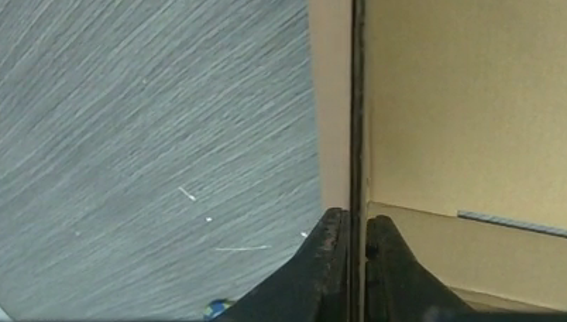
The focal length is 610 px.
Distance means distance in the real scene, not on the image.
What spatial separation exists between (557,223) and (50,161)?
278 mm

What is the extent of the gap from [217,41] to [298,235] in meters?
0.103

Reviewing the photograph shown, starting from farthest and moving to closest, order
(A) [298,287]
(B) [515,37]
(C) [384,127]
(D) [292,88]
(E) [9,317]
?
1. (E) [9,317]
2. (D) [292,88]
3. (C) [384,127]
4. (B) [515,37]
5. (A) [298,287]

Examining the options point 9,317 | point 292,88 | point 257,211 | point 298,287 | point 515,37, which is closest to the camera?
point 298,287

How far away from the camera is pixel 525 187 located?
23.2 centimetres

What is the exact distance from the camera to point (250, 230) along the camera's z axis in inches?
12.68

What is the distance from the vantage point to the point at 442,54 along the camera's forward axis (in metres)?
0.220

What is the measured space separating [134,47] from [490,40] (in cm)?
16.7

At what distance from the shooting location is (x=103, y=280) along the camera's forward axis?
406 millimetres

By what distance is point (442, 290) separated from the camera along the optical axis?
0.296ft

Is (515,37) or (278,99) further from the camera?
(278,99)

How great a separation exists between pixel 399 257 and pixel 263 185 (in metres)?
0.199

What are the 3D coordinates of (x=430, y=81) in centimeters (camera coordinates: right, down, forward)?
(5.7, -3.0, 22.7)

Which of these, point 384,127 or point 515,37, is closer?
point 515,37

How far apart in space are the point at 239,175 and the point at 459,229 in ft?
0.366

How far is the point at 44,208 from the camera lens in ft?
1.298

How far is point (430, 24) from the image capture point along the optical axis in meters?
0.216

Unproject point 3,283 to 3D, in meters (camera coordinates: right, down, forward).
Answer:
(-0.197, 0.087, 0.466)

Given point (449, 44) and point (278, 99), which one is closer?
point (449, 44)

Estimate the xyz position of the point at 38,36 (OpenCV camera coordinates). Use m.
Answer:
(-0.120, -0.063, 0.321)

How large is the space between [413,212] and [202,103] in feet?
0.365

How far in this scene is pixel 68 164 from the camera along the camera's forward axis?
36.2 cm

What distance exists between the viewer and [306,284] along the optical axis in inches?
3.70
